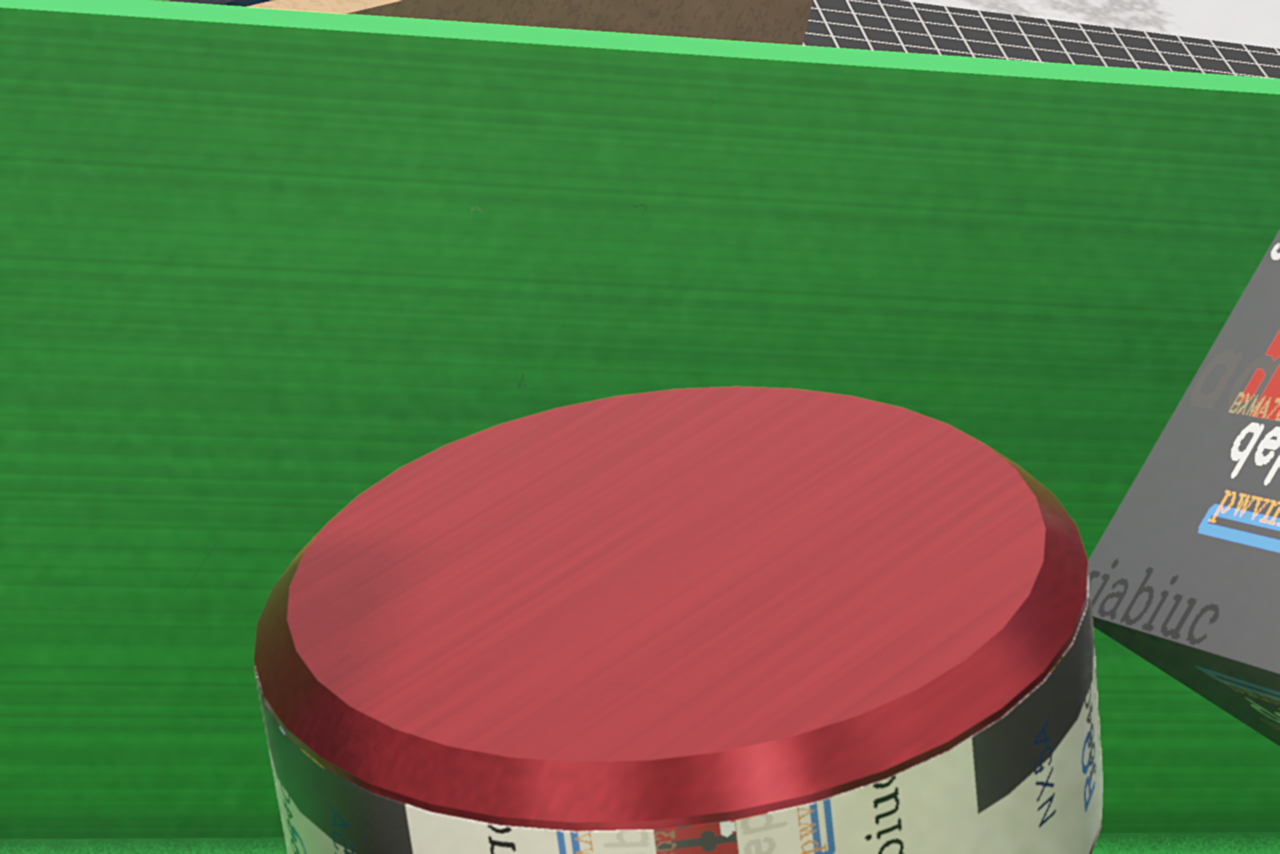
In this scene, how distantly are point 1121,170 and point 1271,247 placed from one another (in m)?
0.050

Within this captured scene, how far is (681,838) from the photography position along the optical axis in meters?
0.347

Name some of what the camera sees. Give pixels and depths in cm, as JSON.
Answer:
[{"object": "can", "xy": [690, 642], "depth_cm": 36.6}]

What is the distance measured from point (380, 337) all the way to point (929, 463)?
0.341 ft

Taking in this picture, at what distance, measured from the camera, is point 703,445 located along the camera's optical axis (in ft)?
1.324

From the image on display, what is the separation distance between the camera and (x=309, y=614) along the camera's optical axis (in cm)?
38.0

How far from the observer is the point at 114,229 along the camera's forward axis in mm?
458

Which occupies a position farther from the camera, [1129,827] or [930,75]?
[1129,827]

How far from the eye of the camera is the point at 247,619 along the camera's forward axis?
1.608 ft

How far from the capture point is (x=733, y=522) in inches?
15.24

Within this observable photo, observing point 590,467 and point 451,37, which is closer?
point 590,467

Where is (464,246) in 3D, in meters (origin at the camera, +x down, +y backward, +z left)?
(-0.023, -0.472, 0.022)

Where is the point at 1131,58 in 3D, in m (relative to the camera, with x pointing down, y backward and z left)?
(-0.084, -0.857, -0.112)

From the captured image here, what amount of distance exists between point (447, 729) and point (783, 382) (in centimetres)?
14.8

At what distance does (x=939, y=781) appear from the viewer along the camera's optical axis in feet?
1.160

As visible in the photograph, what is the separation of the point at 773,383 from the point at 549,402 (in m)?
0.030

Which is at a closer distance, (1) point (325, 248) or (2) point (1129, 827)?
(1) point (325, 248)

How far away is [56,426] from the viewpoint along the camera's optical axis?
46.8cm
